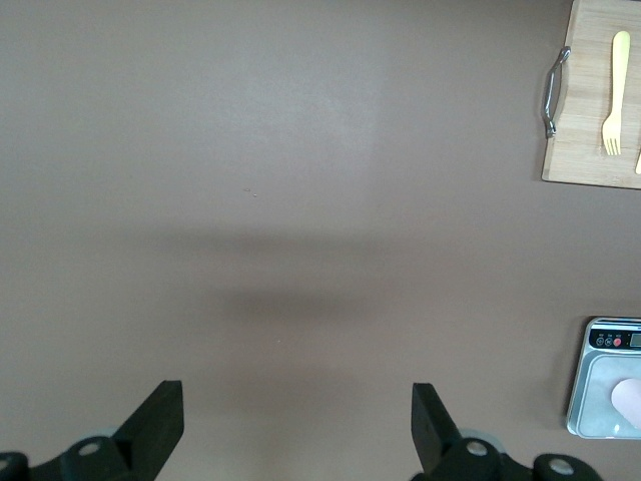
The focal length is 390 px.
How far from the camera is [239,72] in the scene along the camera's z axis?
49.6 centimetres

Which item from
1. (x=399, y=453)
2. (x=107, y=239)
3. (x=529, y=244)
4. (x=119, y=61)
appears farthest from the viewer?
(x=399, y=453)

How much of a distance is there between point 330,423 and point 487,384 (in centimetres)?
25.9

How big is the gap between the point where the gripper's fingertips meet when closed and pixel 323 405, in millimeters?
475

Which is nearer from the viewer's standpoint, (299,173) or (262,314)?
(299,173)

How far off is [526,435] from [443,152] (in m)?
0.491

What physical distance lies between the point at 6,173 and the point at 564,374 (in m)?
0.866

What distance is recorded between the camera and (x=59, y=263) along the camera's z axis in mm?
524

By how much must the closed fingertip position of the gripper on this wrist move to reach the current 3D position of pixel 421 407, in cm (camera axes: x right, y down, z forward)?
(4.4, -0.6, -3.1)

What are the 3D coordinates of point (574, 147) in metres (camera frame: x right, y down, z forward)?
(0.358, -0.138, 0.549)

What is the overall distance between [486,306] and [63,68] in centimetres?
66.1

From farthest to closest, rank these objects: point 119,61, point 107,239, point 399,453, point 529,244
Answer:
point 399,453 → point 529,244 → point 107,239 → point 119,61

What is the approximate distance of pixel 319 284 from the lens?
0.561 m

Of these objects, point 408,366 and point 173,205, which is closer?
point 173,205

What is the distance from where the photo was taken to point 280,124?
0.513 m

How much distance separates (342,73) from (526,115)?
0.265m

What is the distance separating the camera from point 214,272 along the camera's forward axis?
545mm

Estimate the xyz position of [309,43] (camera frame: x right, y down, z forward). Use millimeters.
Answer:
(-18, -258, 496)

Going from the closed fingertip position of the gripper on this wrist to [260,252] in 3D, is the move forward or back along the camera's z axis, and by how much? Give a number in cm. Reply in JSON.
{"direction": "forward", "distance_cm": 38.1}

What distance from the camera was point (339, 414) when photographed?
1.991ft

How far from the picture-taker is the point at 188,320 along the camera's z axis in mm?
556

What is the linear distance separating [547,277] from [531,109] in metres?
0.249

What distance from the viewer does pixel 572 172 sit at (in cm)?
55.6

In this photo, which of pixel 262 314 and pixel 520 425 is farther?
pixel 520 425

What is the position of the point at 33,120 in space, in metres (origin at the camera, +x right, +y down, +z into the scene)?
(-0.367, -0.157, 0.486)

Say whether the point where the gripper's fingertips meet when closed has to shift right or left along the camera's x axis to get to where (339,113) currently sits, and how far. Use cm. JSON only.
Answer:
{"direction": "right", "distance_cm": 3.1}

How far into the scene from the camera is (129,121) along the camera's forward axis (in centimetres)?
49.6
